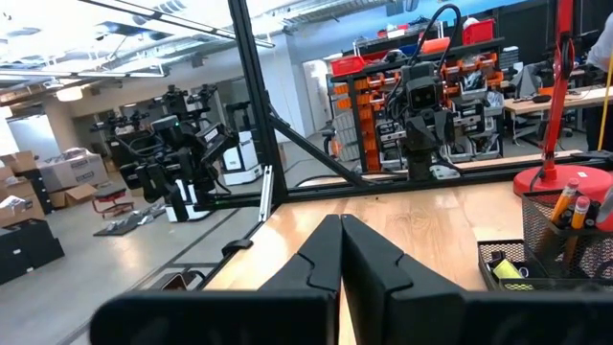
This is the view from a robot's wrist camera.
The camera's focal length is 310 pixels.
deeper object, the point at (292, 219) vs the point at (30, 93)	the point at (30, 93)
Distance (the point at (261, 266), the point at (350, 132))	7.4 ft
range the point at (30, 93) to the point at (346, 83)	16.2 ft
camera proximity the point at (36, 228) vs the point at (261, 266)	the point at (261, 266)
